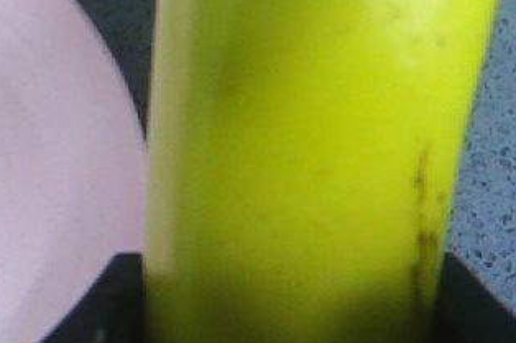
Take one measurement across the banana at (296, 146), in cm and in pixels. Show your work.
True size ≈ 3.7 cm
Edge pixels: (150, 129), (455, 166)
Apparent size = √((455 − 150)² + (166 − 129)²) = 307 px
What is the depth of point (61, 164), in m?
0.24
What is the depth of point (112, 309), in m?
0.09
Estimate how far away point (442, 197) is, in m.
0.10
